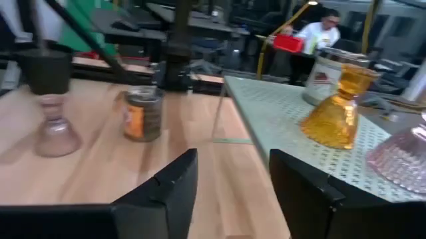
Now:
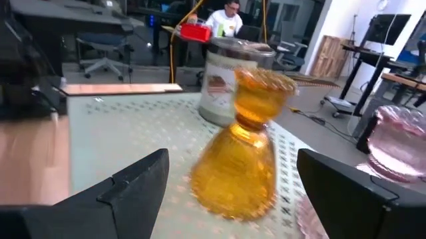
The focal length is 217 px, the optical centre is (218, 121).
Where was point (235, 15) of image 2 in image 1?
[332, 28]
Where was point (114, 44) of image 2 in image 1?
[212, 47]
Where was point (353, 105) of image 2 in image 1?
out of view
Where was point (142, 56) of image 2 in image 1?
[230, 61]
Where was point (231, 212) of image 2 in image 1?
[325, 143]
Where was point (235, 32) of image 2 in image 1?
[328, 45]
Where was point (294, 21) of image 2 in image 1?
[405, 37]
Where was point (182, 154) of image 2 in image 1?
[292, 116]
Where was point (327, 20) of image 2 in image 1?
out of view
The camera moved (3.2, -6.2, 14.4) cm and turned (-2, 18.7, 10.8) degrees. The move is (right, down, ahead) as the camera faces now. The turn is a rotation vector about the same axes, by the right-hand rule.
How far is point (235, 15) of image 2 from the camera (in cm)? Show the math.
Match in image 1: (332, 28)
Lens distortion: small
Without the rotation = (332, 28) rotated by (2, -18.7, -10.8) degrees = (236, 16)
Disparity in x = 236 − 235 = 1 px, too small to triangulate
Depth by eye ≈ 266.5 cm
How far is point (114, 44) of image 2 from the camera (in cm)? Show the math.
Match in image 1: (212, 47)
Lens distortion: small
Without the rotation = (212, 47) rotated by (2, -18.7, -10.8) degrees = (121, 42)
Disparity in x = 121 − 114 = 7 px, too small to triangulate
Depth by eye ≈ 310.3 cm
